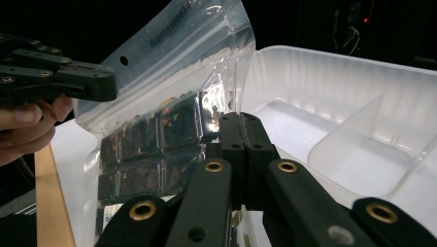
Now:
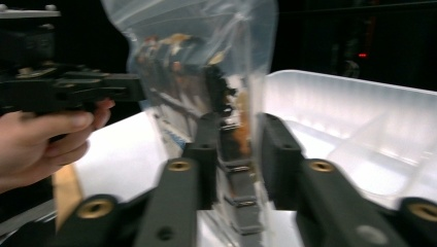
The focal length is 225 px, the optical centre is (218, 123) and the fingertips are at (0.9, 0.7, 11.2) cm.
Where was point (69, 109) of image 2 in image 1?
[12, 103]
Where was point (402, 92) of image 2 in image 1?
[401, 71]
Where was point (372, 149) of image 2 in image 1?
[366, 135]
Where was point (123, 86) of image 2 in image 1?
[81, 85]
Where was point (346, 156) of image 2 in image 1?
[338, 144]
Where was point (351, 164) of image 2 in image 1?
[343, 152]
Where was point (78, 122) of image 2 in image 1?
[25, 118]
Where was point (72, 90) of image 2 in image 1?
[13, 85]
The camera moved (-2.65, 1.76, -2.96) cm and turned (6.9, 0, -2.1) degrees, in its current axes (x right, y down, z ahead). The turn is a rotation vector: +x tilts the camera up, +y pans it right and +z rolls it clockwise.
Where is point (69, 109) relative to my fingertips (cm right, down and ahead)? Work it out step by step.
In image 1: (12, 103)
Lens distortion: small
Corrected for the turn = (12, 103) rotated by (-6.9, 0, 2.1) degrees = (13, 123)
Shift in x = 13 - 69 = -56 px
Pixels from centre = 13 - 218 = -205 px
Depth = (focal length × move right - pixels from centre × move ahead) / shift = (225 × (-2.65) - (-205) × (-2.96)) / (-56) = (-596.25 - 606.8) / (-56) = -1203.05 / (-56) = 21.5 cm
Right of the camera = (x - centre x) × depth / focal length = (69 - 218) × 21.5 / 225 = -14.2 cm
Down from the camera = (y - centre y) × depth / focal length = (109 - 123) × 21.5 / 225 = -1.3 cm
Offset = (right, down, depth) - fingertips = (-14.2, -1.3, 21.5) - (0.9, 0.7, 11.2) = (-15.1, -2.0, 10.3) cm
Between the fingers? no
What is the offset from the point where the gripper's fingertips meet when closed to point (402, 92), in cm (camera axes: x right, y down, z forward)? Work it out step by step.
In image 1: (401, 71)
Lens distortion: small
Corrected for the turn = (401, 71) rotated by (-6.9, 0, 2.1) degrees = (399, 105)
Shift in y = 105 - 92 = 13 px
Pixels from centre = 105 - 123 = -18 px
Depth = (focal length × move down - pixels from centre × move ahead) / shift = (225 × 1.76 - (-18) × (-2.96)) / 13 = (396 - 53.28) / 13 = 342.72 / 13 = 26.4 cm
Right of the camera ≈ 21.9 cm
Down from the camera ≈ -3.7 cm
Offset = (right, down, depth) - fingertips = (21.9, -3.7, 26.4) - (0.9, 0.7, 11.2) = (21.0, -4.4, 15.2) cm
Between the fingers? no
